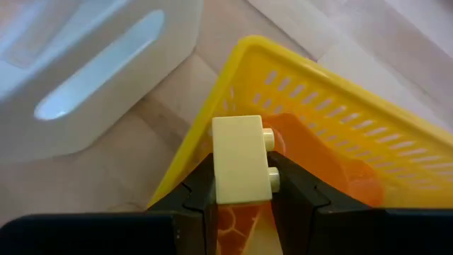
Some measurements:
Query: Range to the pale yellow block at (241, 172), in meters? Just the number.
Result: 0.082
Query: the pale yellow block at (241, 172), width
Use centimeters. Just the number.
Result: 1.9
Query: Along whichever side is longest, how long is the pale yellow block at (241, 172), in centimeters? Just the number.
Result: 3.1
